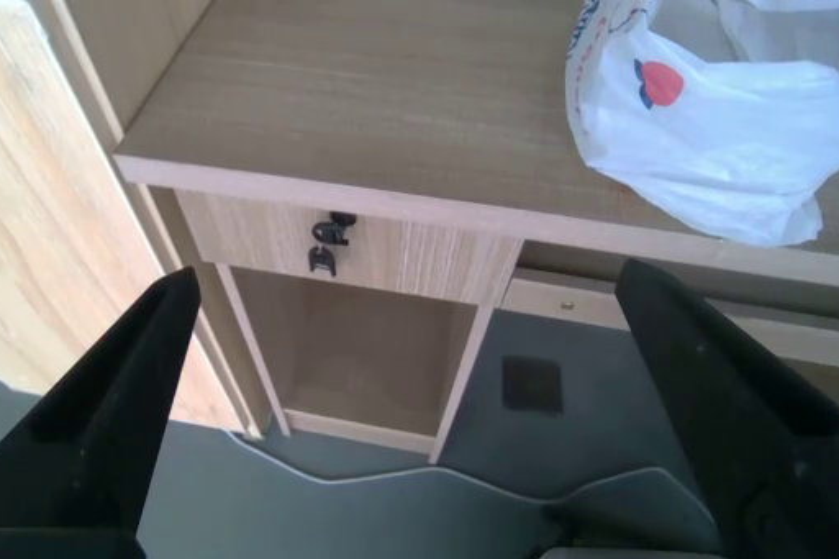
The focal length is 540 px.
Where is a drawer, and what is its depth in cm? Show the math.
Position in the image: (405, 256)
Opposite edges: (189, 223), (510, 273)
Size in pixels = sqrt((510 - 189)**2 + (273 - 223)**2) = 325 px
True size ~ 29.3 cm
Depth = focal length * true size / size in pixels = 540 * 29.3 / 325 = 48.7 cm
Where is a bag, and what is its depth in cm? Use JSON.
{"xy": [725, 87], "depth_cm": 28.6}
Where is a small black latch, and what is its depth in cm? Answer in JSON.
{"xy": [320, 256], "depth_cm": 46.7}
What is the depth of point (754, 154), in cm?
31.4
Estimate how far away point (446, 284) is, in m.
0.500
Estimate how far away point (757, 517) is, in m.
0.083
